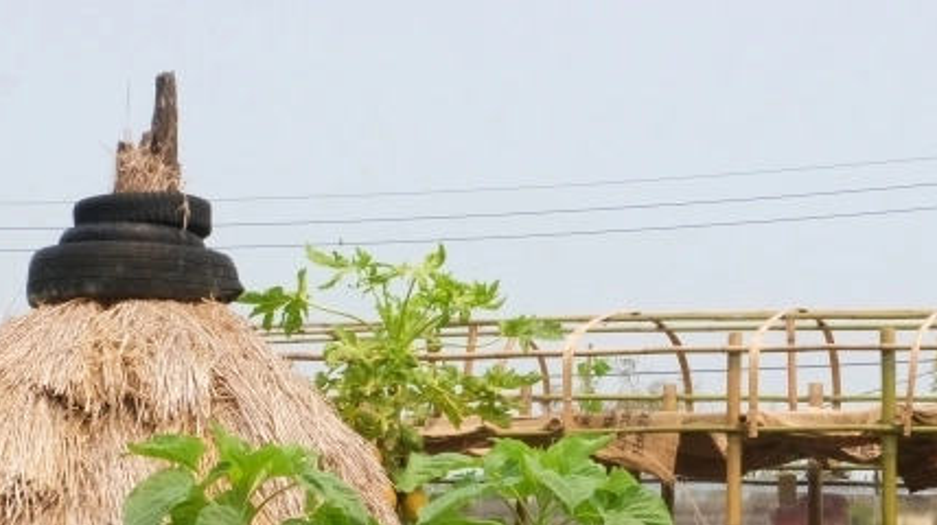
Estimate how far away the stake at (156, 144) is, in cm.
1110.0
